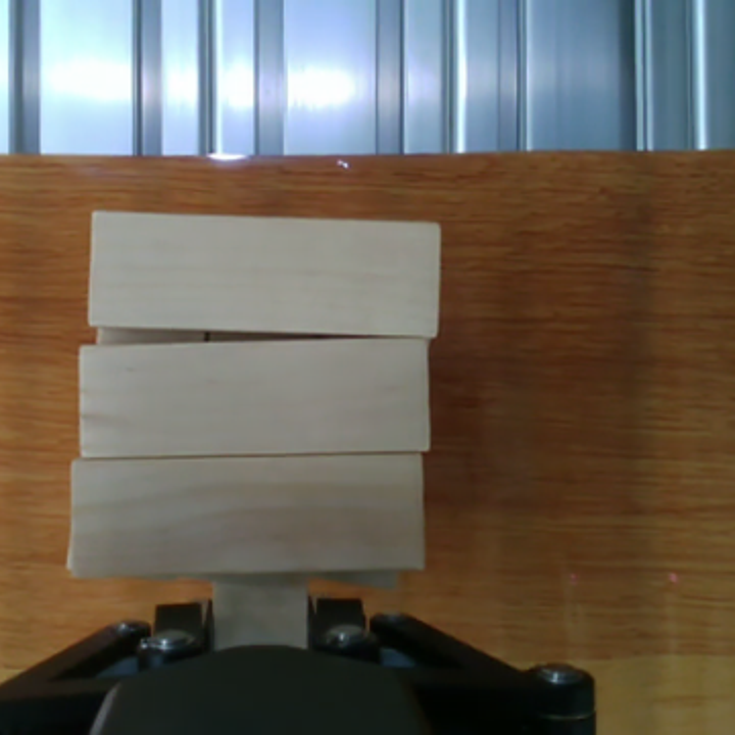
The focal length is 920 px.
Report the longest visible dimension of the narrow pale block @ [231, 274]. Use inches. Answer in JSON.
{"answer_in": 3}
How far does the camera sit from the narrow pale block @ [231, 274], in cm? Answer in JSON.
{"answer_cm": 20}
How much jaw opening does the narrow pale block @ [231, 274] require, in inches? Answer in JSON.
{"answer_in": 1}
